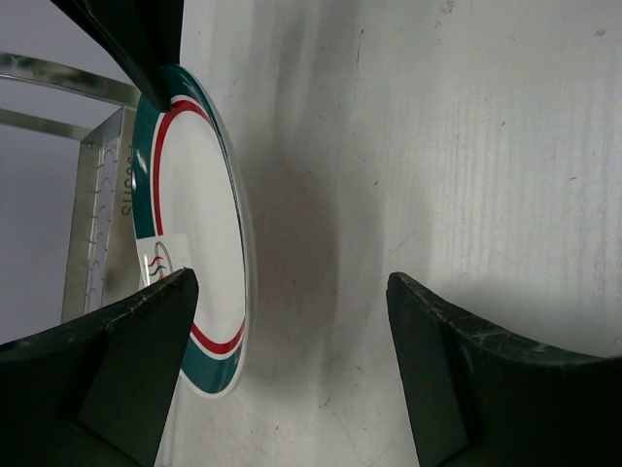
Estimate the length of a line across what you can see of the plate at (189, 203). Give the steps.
Actual size ≈ 18.2 cm
Edge pixels: (166, 66), (219, 396)
Size in pixels = √((219 − 166)² + (396 − 66)²) = 334 px
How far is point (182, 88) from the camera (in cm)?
20.7
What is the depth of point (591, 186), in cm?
12.4
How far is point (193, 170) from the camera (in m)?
0.250
